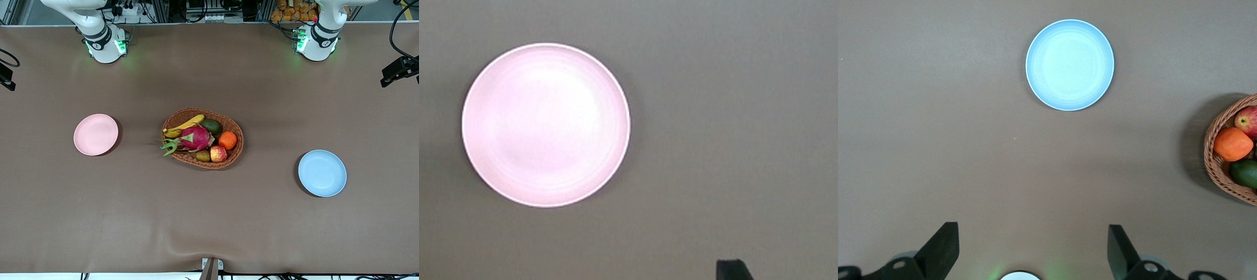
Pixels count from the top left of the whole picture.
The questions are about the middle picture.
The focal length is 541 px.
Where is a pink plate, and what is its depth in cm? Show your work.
Pixel: (546, 125)
Endpoints: (461, 125), (629, 125)
Apparent size = 629 - 461 = 168 px
Real size: about 19.9 cm
Depth = focal length * real size / apparent size = 541 * 19.9 / 168 = 64.1 cm
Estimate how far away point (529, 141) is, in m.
0.65
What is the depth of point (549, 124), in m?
0.65
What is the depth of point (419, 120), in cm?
65.2
